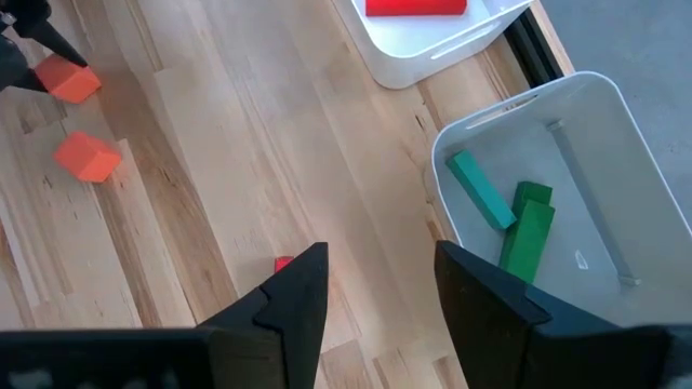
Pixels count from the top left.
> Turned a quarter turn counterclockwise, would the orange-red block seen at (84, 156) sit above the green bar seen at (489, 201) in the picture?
no
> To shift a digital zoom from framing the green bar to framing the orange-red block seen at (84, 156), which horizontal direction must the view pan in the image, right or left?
left
